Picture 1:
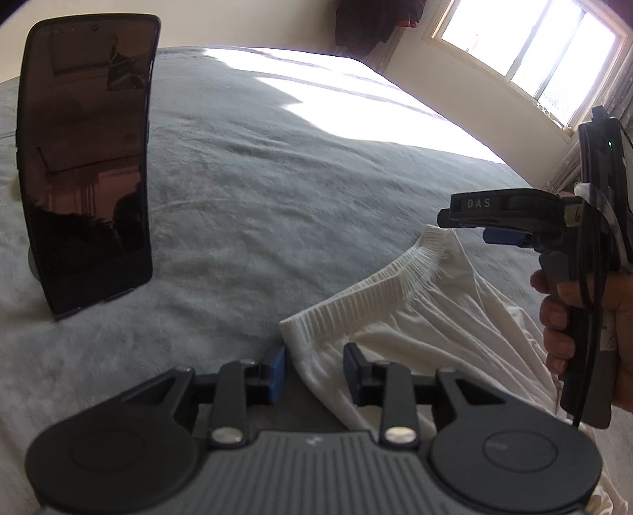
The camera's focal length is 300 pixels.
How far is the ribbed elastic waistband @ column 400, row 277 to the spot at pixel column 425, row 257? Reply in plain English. About 2.6 in apart.
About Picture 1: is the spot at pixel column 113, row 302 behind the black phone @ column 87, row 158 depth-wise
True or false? true
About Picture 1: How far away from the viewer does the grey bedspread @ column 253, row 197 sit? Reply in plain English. About 9.6 in from the camera.
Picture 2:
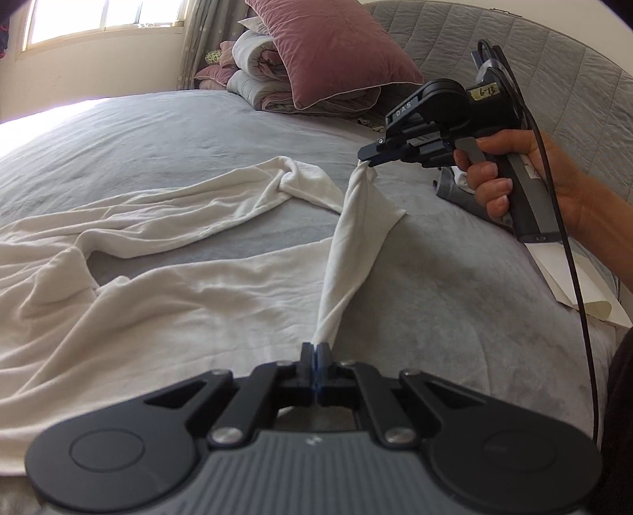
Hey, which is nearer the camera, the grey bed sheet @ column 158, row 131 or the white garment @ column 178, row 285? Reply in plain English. The white garment is the nearer one.
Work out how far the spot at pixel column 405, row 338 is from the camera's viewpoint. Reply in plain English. About 7.9 in from the camera.
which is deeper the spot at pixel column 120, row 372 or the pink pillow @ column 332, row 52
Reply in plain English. The pink pillow @ column 332, row 52 is further.
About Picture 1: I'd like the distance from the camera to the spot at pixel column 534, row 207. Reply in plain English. Close to 5.2 in.
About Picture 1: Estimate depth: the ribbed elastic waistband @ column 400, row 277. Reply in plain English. It's 8.4 in away.
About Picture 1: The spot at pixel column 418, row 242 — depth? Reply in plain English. The depth is 11.6 in.
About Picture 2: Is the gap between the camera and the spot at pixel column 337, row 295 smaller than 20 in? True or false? true
